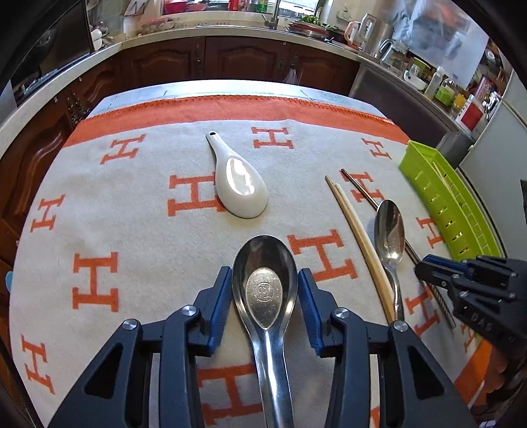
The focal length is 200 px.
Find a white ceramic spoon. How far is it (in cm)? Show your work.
Location: (240, 188)
Edges: (215, 187), (248, 162)
Span in the image = √((248 − 215)² + (187 − 162)²) = 41 px
Actual span ≈ 3.4 cm
Distance = focal length × actual span / span in the image = 200 × 3.4 / 41 = 16.6 cm
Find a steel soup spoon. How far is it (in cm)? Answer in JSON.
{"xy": [265, 280], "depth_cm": 11.8}
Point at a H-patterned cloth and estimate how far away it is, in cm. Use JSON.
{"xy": [132, 204], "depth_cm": 14.3}
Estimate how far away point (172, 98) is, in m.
0.26
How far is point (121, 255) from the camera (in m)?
0.12
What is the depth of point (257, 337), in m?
0.10
